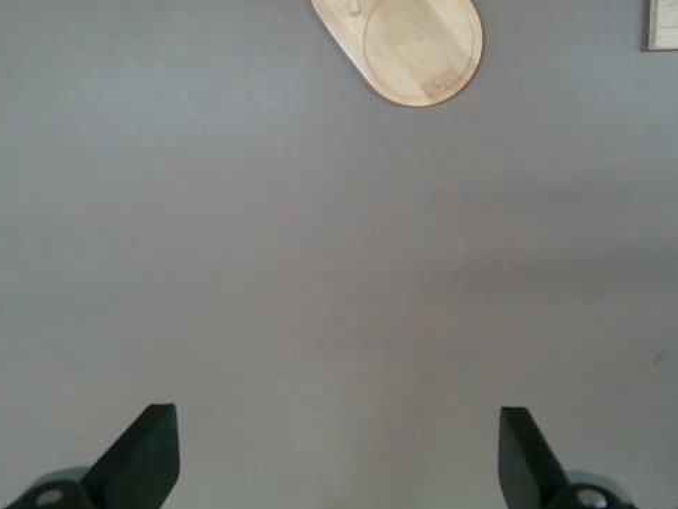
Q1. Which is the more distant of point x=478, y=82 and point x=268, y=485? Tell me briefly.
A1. Point x=268, y=485 is farther.

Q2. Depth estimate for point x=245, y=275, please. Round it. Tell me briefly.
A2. Point x=245, y=275 sits about 26 inches away.

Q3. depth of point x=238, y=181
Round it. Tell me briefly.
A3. 25 inches or so.

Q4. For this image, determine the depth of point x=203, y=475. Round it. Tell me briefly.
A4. Roughly 29 inches from the viewpoint.

